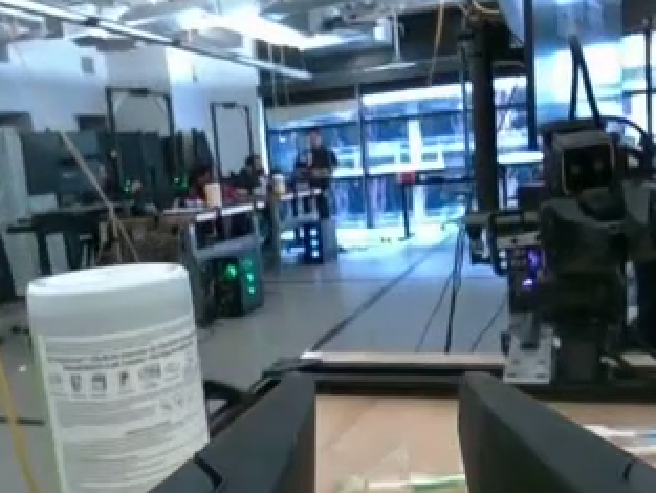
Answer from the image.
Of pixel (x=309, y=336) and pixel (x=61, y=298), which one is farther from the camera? pixel (x=309, y=336)
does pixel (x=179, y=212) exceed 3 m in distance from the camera yep
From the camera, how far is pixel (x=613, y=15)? about 4.38 m
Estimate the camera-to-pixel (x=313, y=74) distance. about 5.70 m
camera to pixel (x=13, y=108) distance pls about 5.19 m
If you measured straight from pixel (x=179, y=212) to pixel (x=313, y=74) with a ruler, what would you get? about 1.79 m
